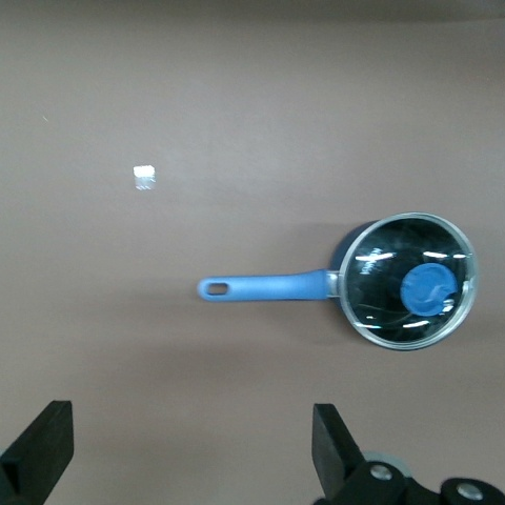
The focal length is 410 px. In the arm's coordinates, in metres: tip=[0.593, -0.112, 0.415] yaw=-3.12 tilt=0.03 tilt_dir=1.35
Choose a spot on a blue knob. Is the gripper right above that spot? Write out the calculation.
Blue knob: at (428, 283)
Going straight down, the gripper lands at: (213, 277)
Offset right in the picture: about 0.242 m
Offset up in the picture: about -0.006 m
Picture right, in the arm's axes = (cos(yaw), sin(yaw)) = (cos(-3.12), sin(-3.12)) = (-1.000, -0.022)
Picture up, in the arm's axes = (-sin(yaw), cos(yaw)) = (0.022, -1.000)
Move = offset right * picture right + offset up * picture up = 0.242 * (-1.000, -0.022) + (-0.006) * (0.022, -1.000) = (-0.242, 0.001) m
Target = tip + move = (0.593, -0.112) + (-0.242, 0.001) = (0.351, -0.111) m
Length of the move = sqrt((-0.242)^2 + 0.001^2) = 0.242 m
Lined up (within 0.02 m)? 0.242 >= 0.02, so no
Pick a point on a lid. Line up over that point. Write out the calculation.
Lid: at (388, 279)
Going straight down, the gripper lands at: (213, 277)
Offset right in the picture: about 0.220 m
Offset up in the picture: about -0.011 m
Picture right, in the arm's axes = (cos(yaw), sin(yaw)) = (cos(-3.12), sin(-3.12)) = (-1.000, -0.022)
Picture up, in the arm's axes = (-sin(yaw), cos(yaw)) = (0.022, -1.000)
Move = offset right * picture right + offset up * picture up = 0.220 * (-1.000, -0.022) + (-0.011) * (0.022, -1.000) = (-0.220, 0.006) m
Target = tip + move = (0.593, -0.112) + (-0.220, 0.006) = (0.373, -0.106) m
Length of the move = sqrt((-0.220)^2 + 0.006^2) = 0.220 m
Lined up before moving (within 0.02 m)? 0.220 >= 0.02, so no
